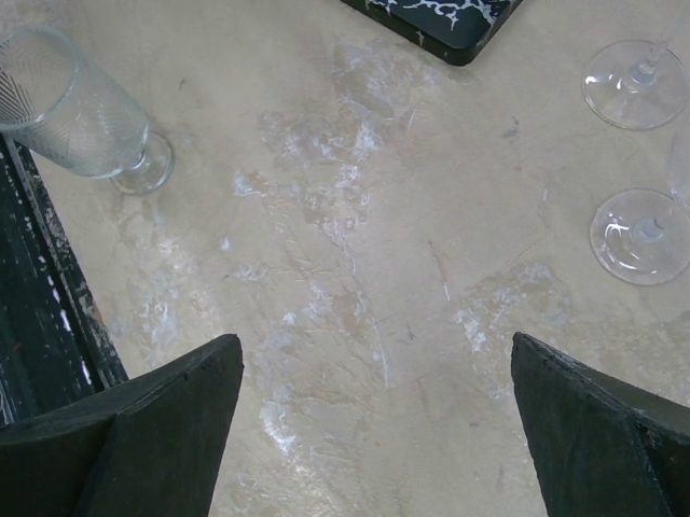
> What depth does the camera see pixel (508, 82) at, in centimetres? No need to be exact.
Roughly 35 cm from the viewpoint.
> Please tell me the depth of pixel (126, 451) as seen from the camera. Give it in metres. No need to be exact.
That's 0.08 m.
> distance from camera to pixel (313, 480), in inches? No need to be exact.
12 in from the camera.
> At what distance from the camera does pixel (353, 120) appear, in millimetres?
It's roughly 366 mm from the lens.
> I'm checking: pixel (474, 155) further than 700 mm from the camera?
No.
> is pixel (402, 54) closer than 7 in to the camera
No.
